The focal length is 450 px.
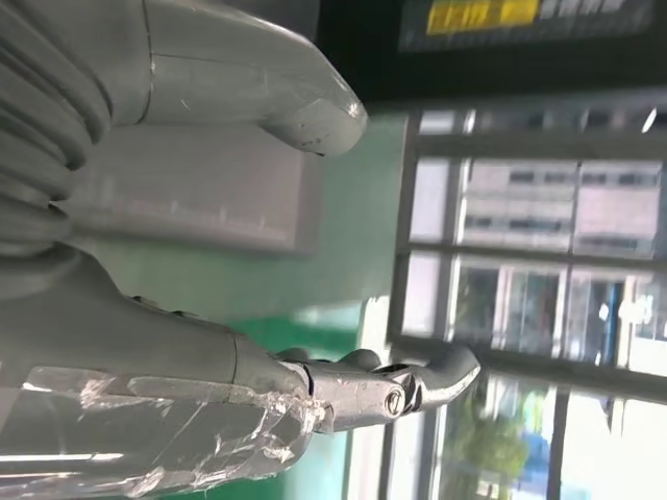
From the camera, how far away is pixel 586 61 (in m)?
0.361

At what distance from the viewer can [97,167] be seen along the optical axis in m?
0.284

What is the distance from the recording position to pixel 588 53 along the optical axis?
36.1 centimetres

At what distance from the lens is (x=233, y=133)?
0.381 metres

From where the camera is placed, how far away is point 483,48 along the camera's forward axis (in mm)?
399

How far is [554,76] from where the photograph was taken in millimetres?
372

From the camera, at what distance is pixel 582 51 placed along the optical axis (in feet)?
1.190
